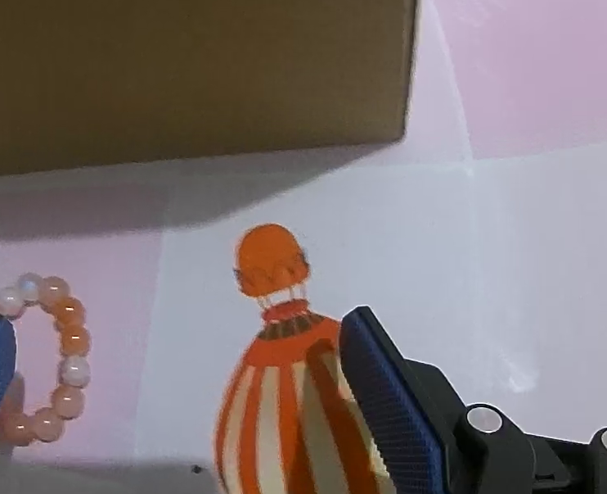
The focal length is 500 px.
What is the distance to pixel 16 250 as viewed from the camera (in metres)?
0.15

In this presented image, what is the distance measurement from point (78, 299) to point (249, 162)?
2.68 inches

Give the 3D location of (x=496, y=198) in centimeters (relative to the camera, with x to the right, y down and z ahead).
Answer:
(5.8, -1.3, 14.1)

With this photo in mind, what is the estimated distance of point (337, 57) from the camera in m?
0.11

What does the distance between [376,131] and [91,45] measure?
8.4 cm

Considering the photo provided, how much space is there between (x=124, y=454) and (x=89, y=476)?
13 mm

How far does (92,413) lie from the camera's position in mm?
129

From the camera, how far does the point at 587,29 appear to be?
15.3 cm

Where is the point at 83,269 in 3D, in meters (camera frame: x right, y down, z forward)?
(-0.068, 0.008, 0.146)

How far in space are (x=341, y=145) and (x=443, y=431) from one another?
9.6cm

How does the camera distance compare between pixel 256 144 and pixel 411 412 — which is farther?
pixel 256 144

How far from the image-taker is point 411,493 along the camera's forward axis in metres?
0.08

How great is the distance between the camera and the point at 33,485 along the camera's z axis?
12.1 cm

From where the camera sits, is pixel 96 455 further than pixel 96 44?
Yes

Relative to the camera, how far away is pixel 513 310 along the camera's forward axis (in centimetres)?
12.9

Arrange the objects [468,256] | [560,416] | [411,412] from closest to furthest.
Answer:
[411,412] → [560,416] → [468,256]

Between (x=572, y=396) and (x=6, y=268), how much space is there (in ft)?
0.59

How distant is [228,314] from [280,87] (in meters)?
0.06

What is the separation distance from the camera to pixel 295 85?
123 millimetres

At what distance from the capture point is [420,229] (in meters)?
0.14

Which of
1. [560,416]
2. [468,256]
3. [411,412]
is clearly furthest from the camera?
[468,256]

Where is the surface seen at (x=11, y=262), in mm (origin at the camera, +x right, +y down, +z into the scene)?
(-97, 7, 149)

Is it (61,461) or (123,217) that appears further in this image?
(123,217)
